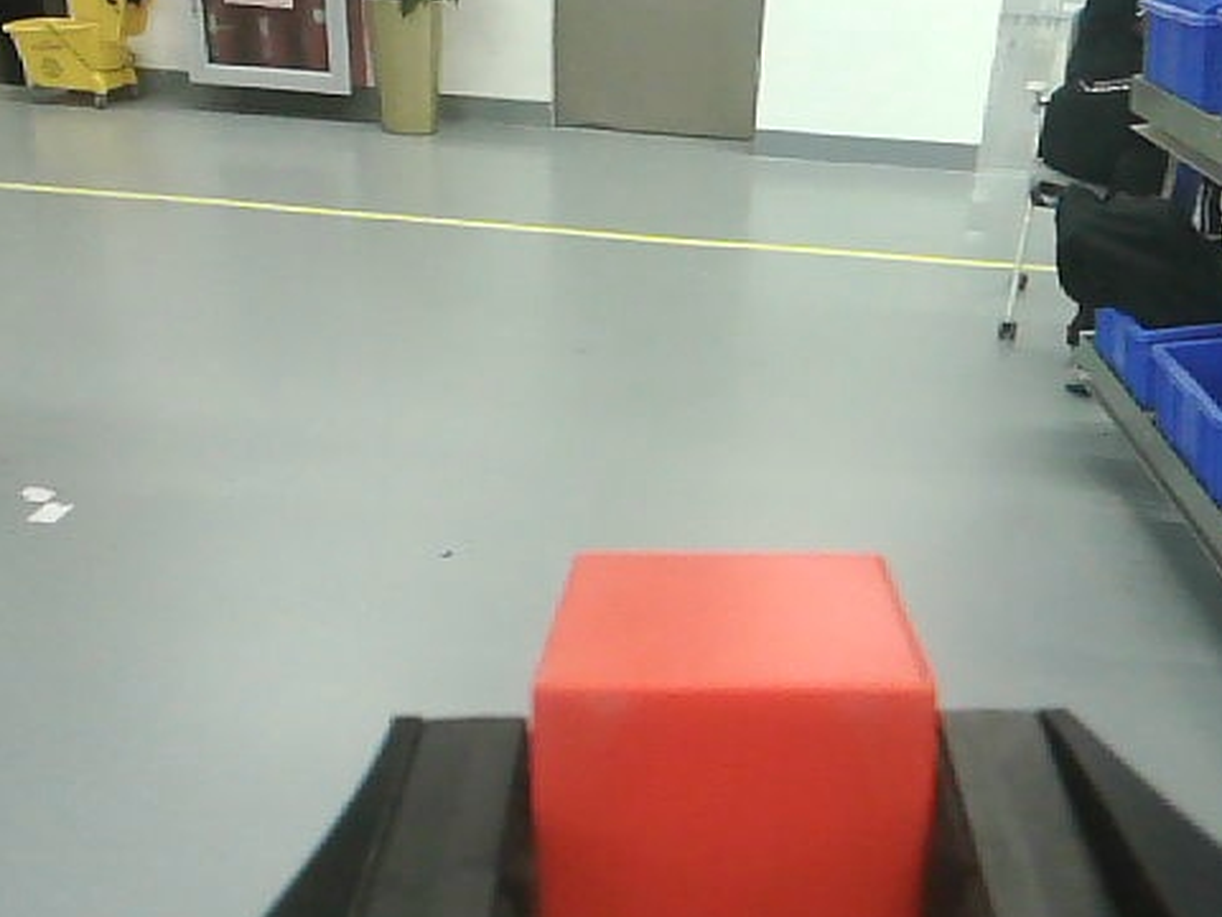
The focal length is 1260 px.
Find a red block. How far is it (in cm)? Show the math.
Location: (737, 734)
Edge pixels: (533, 793), (933, 793)
Span in the image = 933 - 533 = 400 px
Real span ~ 3.3 cm
Depth = focal length * real span / span in the image = 1260 * 3.3 / 400 = 10.4 cm
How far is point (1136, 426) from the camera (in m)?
2.273
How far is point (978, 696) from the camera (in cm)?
181.0
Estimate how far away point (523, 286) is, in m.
3.417
